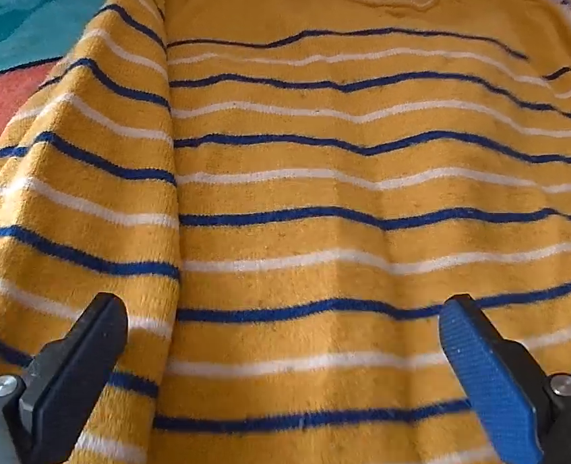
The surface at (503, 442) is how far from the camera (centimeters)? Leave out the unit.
7.0
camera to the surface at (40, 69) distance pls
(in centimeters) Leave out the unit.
21.5
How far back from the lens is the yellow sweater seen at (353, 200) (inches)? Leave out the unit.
6.7
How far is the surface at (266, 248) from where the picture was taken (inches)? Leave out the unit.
6.2
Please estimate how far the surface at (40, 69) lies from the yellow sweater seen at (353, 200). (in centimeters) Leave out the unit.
20.9
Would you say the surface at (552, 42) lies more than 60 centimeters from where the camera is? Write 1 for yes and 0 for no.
0
